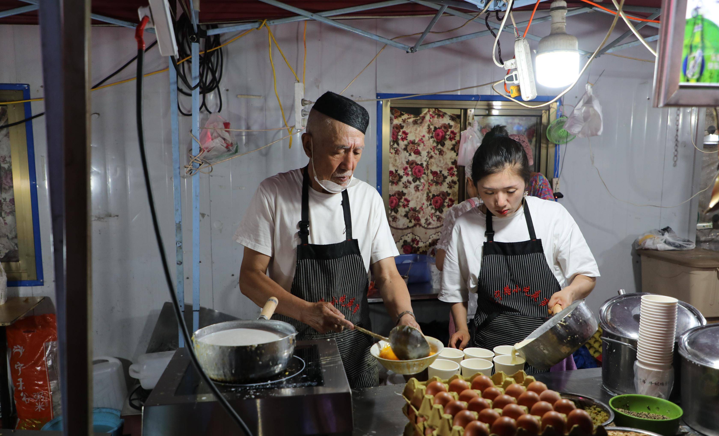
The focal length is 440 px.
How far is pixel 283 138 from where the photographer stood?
156 inches

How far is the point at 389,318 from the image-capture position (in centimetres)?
370

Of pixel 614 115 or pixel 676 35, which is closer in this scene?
pixel 676 35

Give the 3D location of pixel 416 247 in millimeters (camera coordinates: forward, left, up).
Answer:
(4320, -557, -284)

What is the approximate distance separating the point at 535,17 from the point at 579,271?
2.76m

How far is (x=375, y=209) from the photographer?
90.6 inches

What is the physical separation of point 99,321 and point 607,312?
4003 mm

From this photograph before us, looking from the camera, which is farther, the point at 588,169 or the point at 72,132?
the point at 588,169

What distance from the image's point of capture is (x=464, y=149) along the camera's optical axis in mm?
3988

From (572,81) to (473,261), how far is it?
1.05 m

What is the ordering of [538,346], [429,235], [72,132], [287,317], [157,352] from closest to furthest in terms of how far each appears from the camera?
1. [72,132]
2. [538,346]
3. [287,317]
4. [157,352]
5. [429,235]

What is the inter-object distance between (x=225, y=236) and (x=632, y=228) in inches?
159

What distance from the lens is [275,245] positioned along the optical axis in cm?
217

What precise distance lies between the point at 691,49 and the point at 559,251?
1.57 meters

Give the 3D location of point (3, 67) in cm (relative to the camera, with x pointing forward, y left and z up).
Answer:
(366, 293, 124)

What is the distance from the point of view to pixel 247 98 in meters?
3.93

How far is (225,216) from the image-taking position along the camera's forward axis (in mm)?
4016

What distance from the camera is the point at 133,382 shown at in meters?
3.99

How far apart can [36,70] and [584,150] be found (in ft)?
16.4

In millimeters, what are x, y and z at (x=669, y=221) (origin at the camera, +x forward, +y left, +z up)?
(4609, -3213, -32)

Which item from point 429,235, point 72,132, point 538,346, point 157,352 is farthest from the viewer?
point 429,235

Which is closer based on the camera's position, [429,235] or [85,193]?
[85,193]

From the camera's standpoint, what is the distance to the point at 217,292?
4.06 meters
